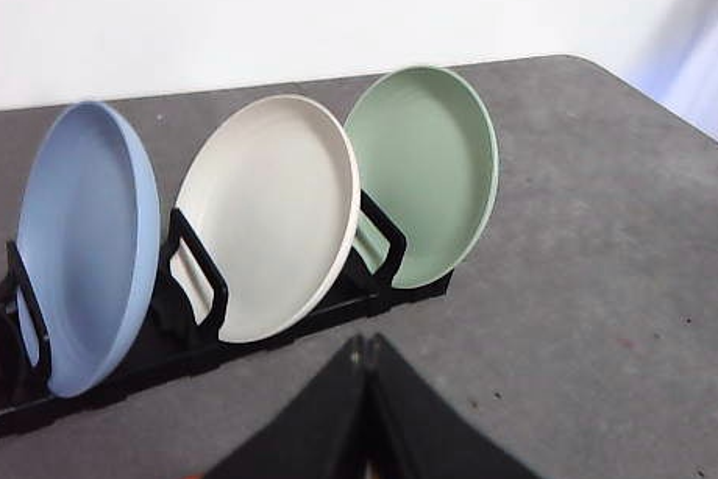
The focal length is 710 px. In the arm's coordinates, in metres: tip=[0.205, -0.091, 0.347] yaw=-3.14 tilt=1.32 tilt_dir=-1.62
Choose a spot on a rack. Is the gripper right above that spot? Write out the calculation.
Rack: at (2, 392)
Spot straight below the gripper: below the image
Error right in the image ≈ -0.195 m
Error up in the image ≈ 0.235 m
Image right, in the arm's axes = (cos(yaw), sin(yaw)) = (cos(-3.14), sin(-3.14)) = (-1.000, -0.002)
Image up, in the arm's axes = (-sin(yaw), cos(yaw)) = (0.002, -1.000)
Move = error right × image right + error up × image up = -0.195 × (-1.000, -0.002) + 0.235 × (0.002, -1.000) = (0.195, -0.235) m
Target = tip + move = (0.205, -0.091) + (0.195, -0.235) = (0.400, -0.326) m
Distance to move = √(0.195² + (-0.235)²) = 0.305 m
Lined up (within 0.02 m)? 0.305 ≥ 0.02, so no
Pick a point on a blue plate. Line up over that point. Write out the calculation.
Blue plate: at (89, 228)
Spot straight below the gripper: below the image
Error right in the image ≈ -0.162 m
Error up in the image ≈ 0.327 m
Image right, in the arm's axes = (cos(yaw), sin(yaw)) = (cos(-3.14), sin(-3.14)) = (-1.000, -0.002)
Image up, in the arm's axes = (-sin(yaw), cos(yaw)) = (0.002, -1.000)
Move = error right × image right + error up × image up = -0.162 × (-1.000, -0.002) + 0.327 × (0.002, -1.000) = (0.163, -0.327) m
Target = tip + move = (0.205, -0.091) + (0.163, -0.327) = (0.368, -0.418) m
Distance to move = √(0.163² + (-0.327)²) = 0.365 m
Lined up to begin with (within 0.02 m)? 0.365 ≥ 0.02, so no
